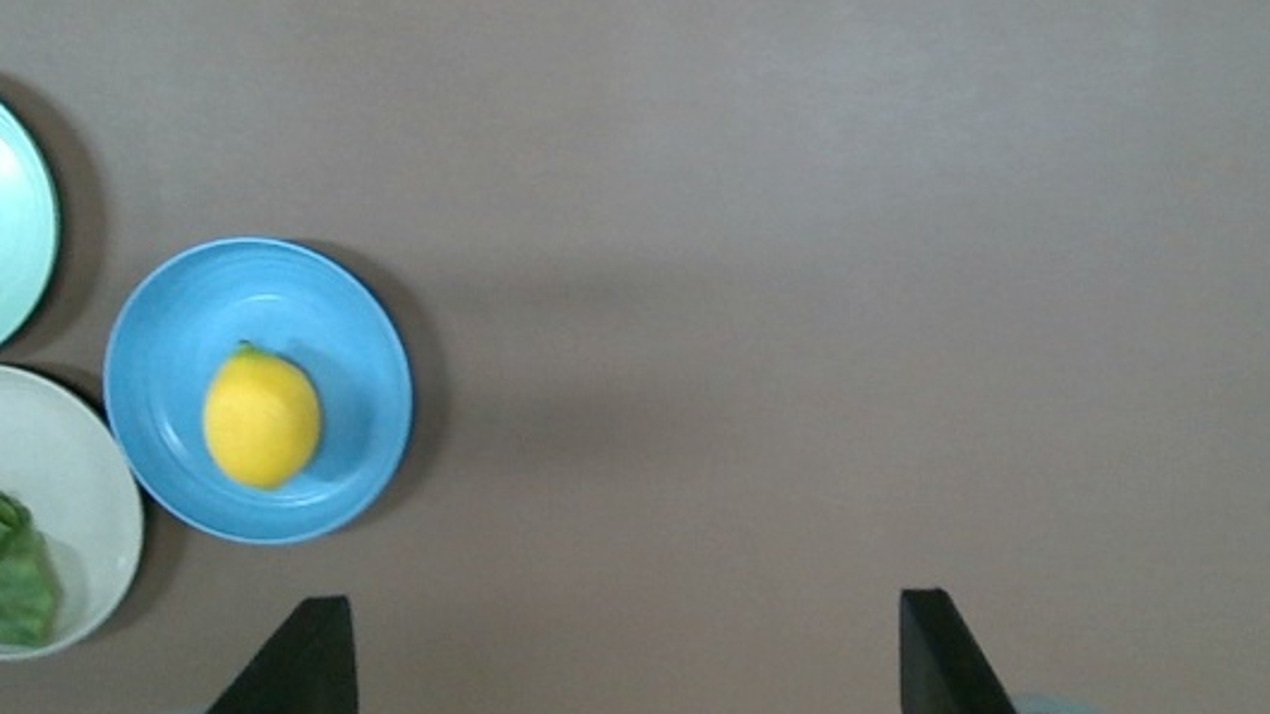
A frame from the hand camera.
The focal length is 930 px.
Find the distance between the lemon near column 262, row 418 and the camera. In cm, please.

55.0 centimeters or so.

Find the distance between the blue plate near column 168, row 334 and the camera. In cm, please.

59.7 centimeters or so.

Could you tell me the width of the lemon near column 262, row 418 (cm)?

7.3 centimeters

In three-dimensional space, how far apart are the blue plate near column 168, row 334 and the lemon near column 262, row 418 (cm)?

They're about 10.6 centimeters apart.

